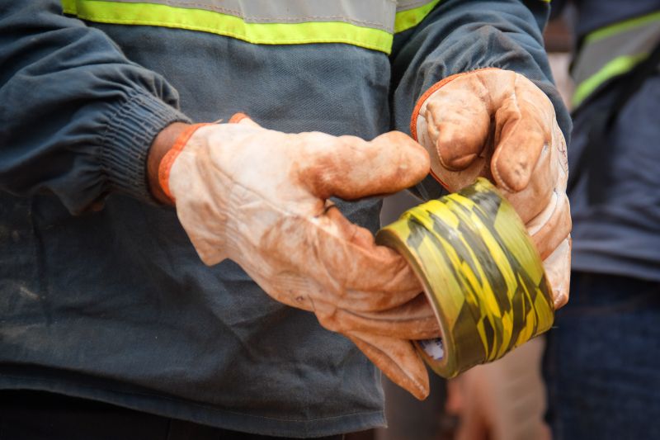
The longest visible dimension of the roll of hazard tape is 11 cm.
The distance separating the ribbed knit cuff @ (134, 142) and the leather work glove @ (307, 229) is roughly 13 cm.
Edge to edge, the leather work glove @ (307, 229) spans 13 cm.
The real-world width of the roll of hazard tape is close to 8 cm.
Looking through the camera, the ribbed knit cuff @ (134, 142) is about 82 cm away.
